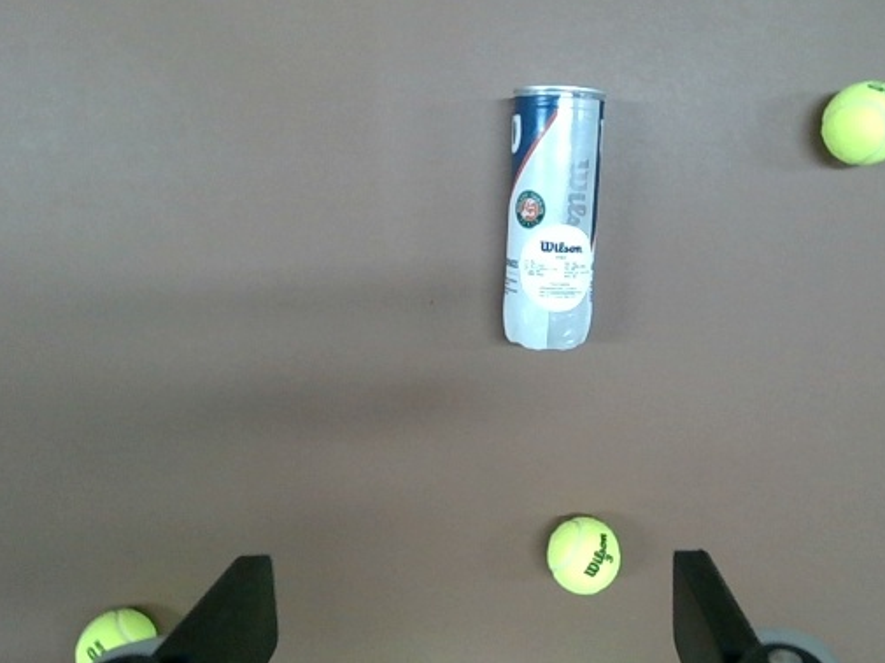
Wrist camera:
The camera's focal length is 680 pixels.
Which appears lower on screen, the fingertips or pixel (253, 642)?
Pixel (253, 642) is lower in the picture.
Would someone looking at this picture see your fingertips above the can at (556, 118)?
No.
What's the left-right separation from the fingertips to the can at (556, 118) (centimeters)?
Approximately 4.2 centimeters right.
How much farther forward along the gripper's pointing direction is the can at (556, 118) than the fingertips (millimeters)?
374 millimeters forward.
